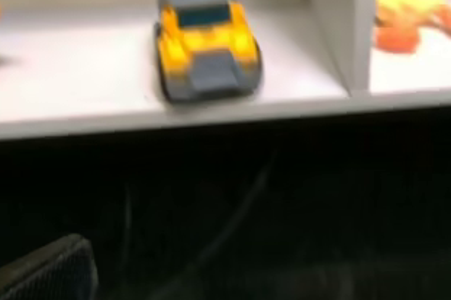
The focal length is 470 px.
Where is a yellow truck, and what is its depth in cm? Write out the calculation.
Position in the image: (208, 54)
Edge pixels: (156, 35), (245, 22)
Size in the image = sqrt((245 - 156)^2 + (35 - 22)^2) = 90 px
Actual size ≈ 5.3 cm
Depth = focal length * actual size / size in the image = 470 * 5.3 / 90 = 27.7 cm
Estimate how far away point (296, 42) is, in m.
0.351
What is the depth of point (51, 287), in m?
0.085
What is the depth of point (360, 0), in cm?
26.7
